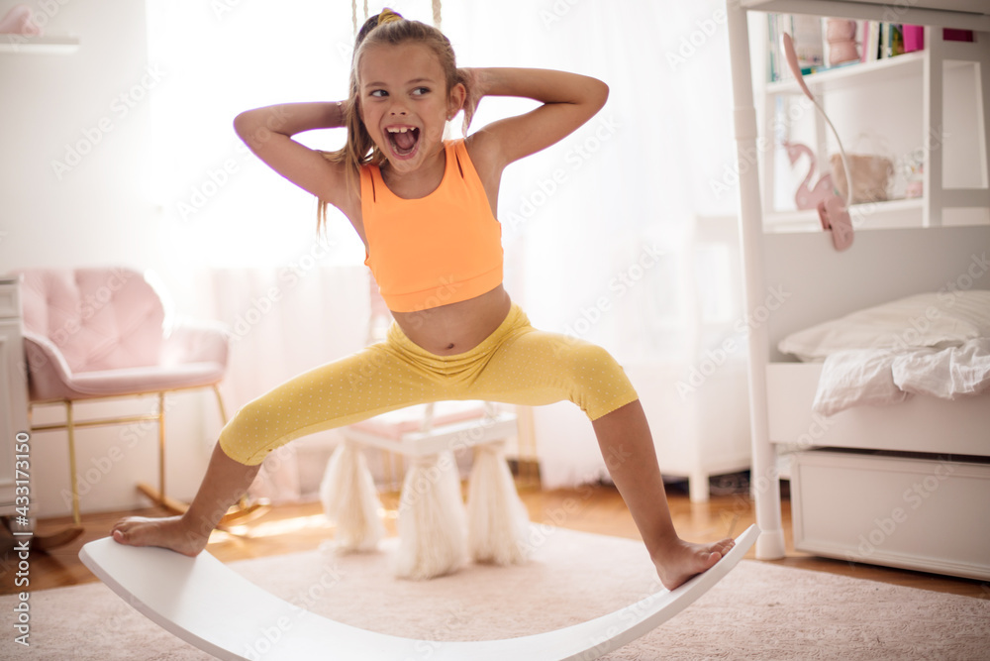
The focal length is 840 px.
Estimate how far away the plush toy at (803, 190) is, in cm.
242.2
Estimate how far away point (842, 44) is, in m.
2.518
